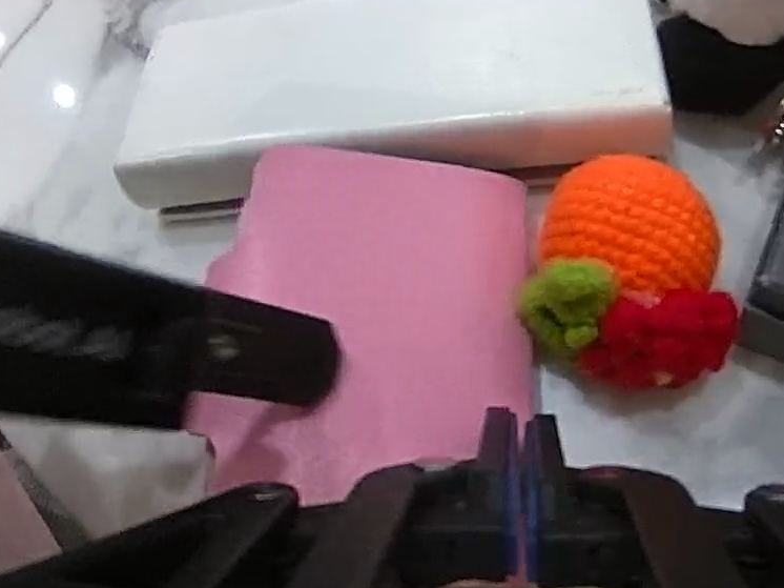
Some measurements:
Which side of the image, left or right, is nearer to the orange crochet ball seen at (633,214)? right
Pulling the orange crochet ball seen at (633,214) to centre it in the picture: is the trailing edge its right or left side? right
